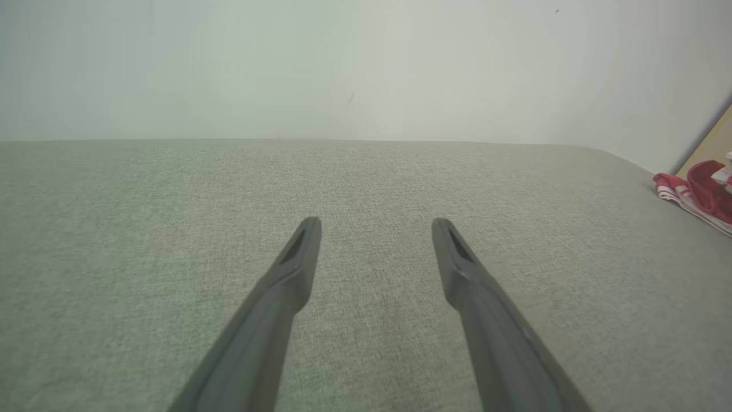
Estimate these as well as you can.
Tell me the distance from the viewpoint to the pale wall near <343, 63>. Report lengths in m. about 0.460 metres
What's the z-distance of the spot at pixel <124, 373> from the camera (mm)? about 99 millimetres
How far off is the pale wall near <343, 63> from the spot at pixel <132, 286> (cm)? about 42.6 centimetres
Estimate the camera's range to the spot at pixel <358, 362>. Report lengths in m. about 0.116 metres
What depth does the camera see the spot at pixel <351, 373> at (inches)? about 4.4 inches
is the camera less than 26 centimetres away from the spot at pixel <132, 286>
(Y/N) Y
